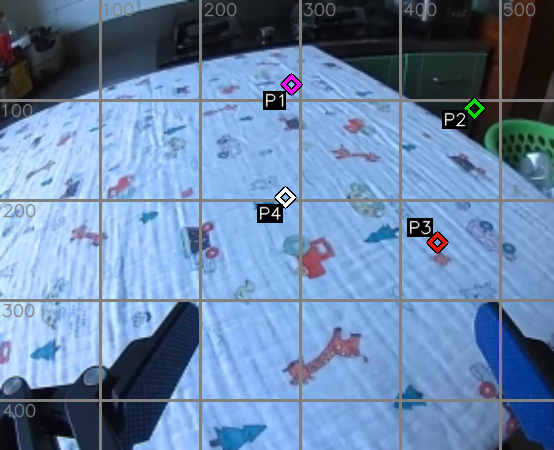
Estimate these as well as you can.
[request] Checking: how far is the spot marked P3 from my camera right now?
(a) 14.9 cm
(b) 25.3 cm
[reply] (b)
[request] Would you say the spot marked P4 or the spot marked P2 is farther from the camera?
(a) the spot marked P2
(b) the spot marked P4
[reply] (a)
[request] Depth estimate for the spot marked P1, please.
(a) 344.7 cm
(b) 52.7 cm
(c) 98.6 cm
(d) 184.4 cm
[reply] (b)
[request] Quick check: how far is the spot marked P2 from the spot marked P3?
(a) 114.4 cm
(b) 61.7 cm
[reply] (a)
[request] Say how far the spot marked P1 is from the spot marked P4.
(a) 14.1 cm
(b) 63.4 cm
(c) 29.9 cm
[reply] (c)
